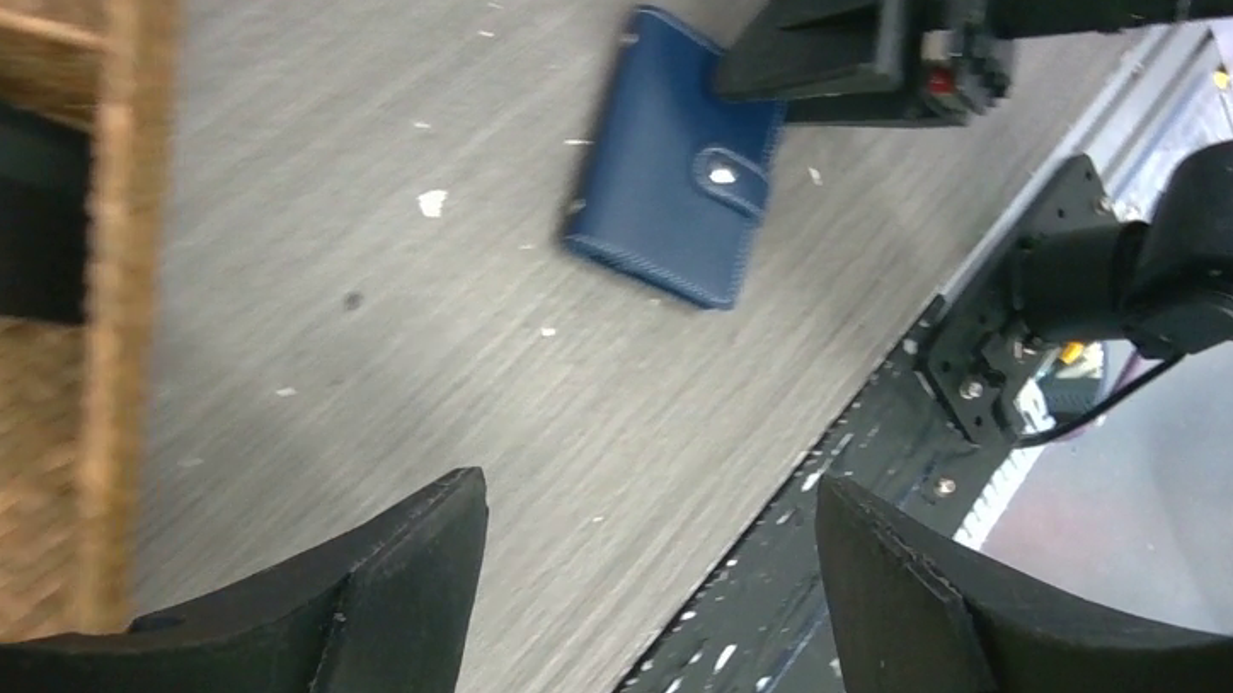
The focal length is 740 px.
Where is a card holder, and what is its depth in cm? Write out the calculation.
Location: (668, 208)
Edges: (645, 281), (716, 46)
Apparent size = sqrt((716 - 645)^2 + (281 - 46)^2) = 245 px
Real size ≈ 10.4 cm
Depth = focal length * real size / apparent size = 740 * 10.4 / 245 = 31.4 cm
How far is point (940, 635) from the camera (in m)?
0.086
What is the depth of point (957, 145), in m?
0.410
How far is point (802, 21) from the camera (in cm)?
26.8
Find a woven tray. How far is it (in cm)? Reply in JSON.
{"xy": [67, 48], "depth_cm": 16.7}
